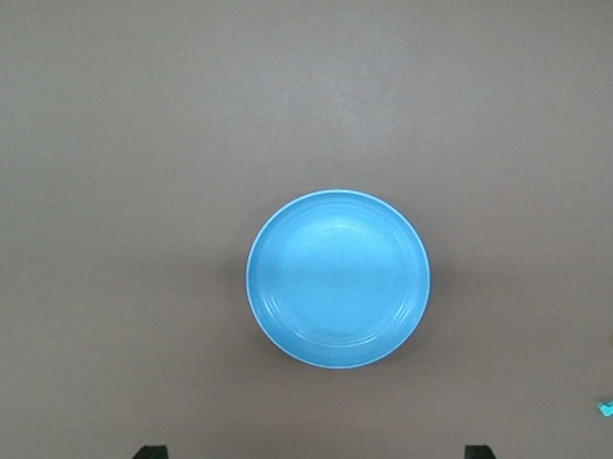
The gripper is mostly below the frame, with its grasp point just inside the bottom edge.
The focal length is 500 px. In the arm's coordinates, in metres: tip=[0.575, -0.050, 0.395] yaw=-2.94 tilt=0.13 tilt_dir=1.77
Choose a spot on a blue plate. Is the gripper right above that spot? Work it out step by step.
Blue plate: at (338, 261)
Where the gripper would land: (339, 244)
Gap right in the picture ~ -0.002 m
Gap up in the picture ~ -0.019 m
Picture right, in the arm's axes = (cos(yaw), sin(yaw)) = (cos(-2.94), sin(-2.94)) = (-0.980, -0.200)
Picture up, in the arm's axes = (-sin(yaw), cos(yaw)) = (0.200, -0.980)
Move = gap right * picture right + gap up * picture up = -0.002 * (-0.980, -0.200) + (-0.019) * (0.200, -0.980) = (-0.002, 0.019) m
New position = tip + move = (0.575, -0.050) + (-0.002, 0.019) = (0.573, -0.031) m
Length of the move = sqrt((-0.002)**2 + 0.019**2) = 0.019 m
Lined up (within 0.02 m)? 0.019 < 0.02, so yes
